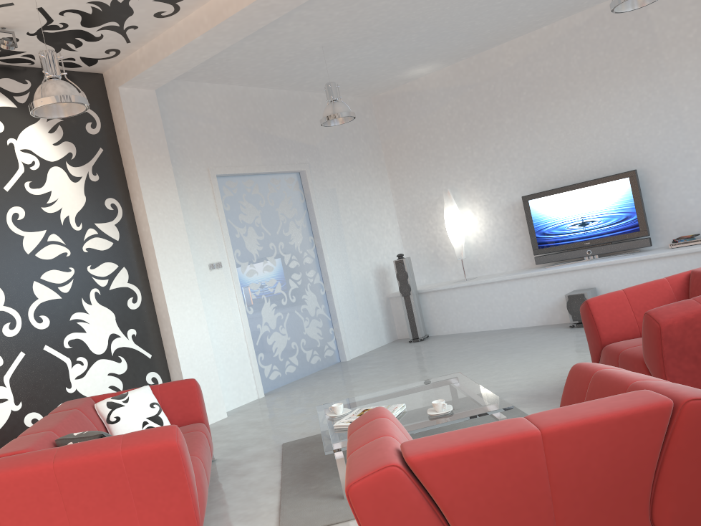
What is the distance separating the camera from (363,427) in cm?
239

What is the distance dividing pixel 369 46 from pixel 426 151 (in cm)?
228

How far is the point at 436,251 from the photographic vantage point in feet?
29.7

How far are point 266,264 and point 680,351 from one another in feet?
16.0

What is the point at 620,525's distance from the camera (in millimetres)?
1852

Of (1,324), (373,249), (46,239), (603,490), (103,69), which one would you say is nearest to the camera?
(603,490)

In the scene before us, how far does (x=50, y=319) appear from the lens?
5.33m

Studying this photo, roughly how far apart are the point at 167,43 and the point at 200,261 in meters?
2.20

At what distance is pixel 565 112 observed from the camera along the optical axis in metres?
7.66

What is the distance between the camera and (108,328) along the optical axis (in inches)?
225

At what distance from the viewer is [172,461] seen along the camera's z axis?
3.06 meters

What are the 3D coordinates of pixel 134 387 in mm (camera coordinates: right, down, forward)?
(-1979, 1137, 5806)

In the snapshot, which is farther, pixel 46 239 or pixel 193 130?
pixel 193 130

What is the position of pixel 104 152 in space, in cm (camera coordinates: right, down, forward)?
(-230, -103, 595)

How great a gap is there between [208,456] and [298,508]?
29.9 inches

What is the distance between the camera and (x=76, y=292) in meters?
5.53

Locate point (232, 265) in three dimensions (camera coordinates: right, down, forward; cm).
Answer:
(-128, 3, 687)

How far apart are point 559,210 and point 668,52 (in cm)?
203

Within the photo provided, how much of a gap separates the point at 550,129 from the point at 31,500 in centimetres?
682

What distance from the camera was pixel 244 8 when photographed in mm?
4801

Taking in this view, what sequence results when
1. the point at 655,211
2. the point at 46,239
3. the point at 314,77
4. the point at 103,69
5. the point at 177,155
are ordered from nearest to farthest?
the point at 46,239, the point at 103,69, the point at 177,155, the point at 655,211, the point at 314,77

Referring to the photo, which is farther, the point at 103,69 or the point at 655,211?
the point at 655,211
